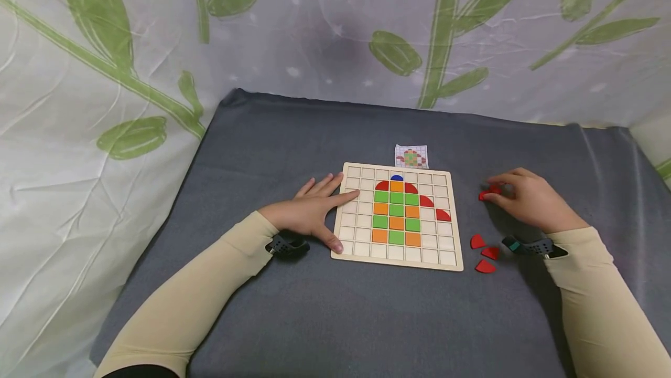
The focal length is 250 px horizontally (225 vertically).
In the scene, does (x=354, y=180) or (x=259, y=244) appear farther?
(x=354, y=180)

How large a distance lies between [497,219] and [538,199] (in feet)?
0.288

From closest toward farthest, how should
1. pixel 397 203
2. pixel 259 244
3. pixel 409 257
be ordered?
pixel 259 244 → pixel 409 257 → pixel 397 203

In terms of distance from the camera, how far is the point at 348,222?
46.6cm

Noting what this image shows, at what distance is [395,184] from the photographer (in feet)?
1.672

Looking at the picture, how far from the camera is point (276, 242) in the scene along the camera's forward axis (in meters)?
0.392

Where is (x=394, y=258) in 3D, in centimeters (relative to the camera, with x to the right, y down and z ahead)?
(8.6, 13.0, 43.4)

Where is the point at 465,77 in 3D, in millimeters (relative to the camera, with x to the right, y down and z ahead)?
(248, -253, 516)

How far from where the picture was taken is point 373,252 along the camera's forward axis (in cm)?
43.8

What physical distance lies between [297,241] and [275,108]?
393 mm

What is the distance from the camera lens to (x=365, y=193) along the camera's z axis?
49.9 centimetres

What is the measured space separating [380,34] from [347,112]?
0.216 metres

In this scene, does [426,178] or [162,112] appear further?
[426,178]

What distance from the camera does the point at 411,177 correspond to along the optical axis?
524 millimetres

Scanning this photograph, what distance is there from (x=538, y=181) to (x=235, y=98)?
673 millimetres

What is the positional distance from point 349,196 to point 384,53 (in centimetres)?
29.9

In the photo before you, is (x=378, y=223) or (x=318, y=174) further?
(x=318, y=174)

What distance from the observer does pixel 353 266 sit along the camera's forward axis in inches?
16.85

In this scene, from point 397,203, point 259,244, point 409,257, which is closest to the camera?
point 259,244

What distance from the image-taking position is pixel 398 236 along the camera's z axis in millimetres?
452

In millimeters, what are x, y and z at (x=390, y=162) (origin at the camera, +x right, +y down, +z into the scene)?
(100, -65, 546)

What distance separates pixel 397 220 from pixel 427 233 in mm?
58

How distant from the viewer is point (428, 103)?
23.65 inches
